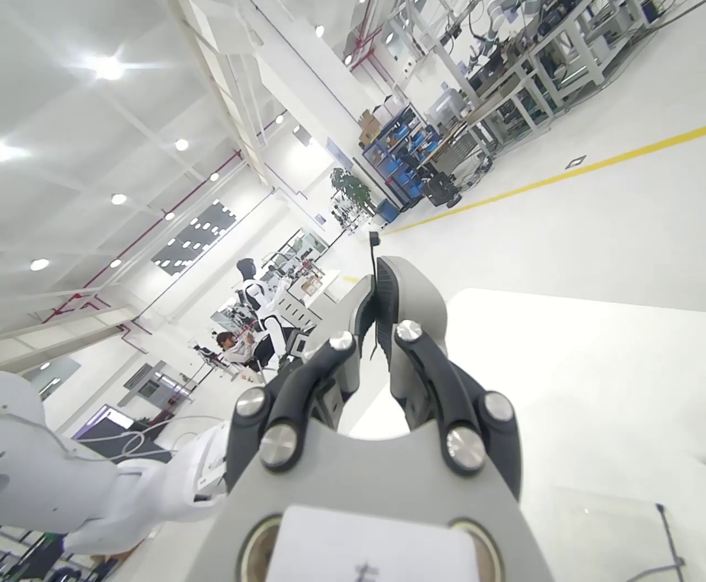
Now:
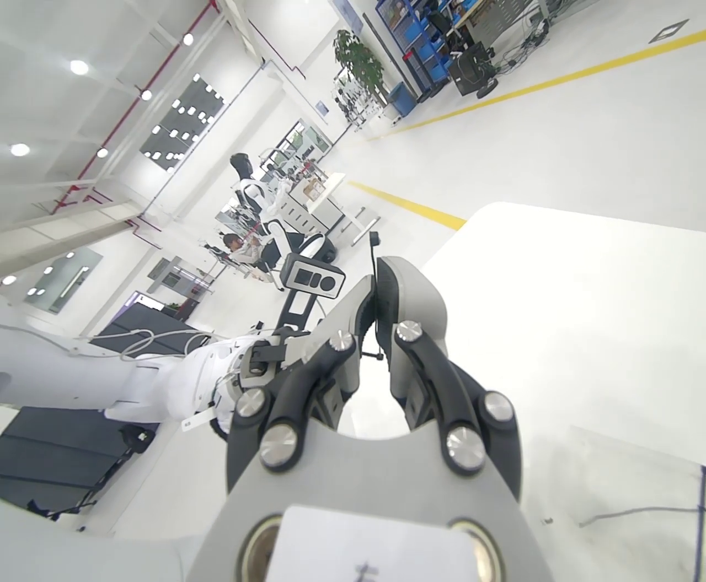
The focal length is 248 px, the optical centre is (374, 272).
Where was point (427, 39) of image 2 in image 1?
[402, 171]
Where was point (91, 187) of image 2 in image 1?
[93, 294]
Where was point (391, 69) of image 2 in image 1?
[377, 190]
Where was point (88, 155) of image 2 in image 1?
[101, 266]
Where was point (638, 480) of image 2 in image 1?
[620, 532]
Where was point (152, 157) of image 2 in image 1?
[161, 265]
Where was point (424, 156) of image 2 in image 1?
[410, 252]
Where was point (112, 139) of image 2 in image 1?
[128, 251]
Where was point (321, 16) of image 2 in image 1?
[320, 160]
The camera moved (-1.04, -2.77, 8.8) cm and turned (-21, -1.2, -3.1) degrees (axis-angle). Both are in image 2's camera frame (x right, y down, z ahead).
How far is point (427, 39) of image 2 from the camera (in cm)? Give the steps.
Match in image 1: (402, 171)
Lens distortion: small
With the camera's turn undone = (402, 171) rotated by (21, 1.2, 3.1) degrees = (425, 41)
Disparity in x = 425 - 427 = -2 px, too small to triangulate
Estimated depth: about 402.0 cm
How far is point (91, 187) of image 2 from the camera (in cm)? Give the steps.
Match in image 1: (93, 294)
Lens distortion: small
With the camera's turn undone = (93, 294) rotated by (21, 1.2, 3.1) degrees = (94, 186)
Disparity in x = 94 - 91 = 3 px, too small to triangulate
Estimated depth: about 611.9 cm
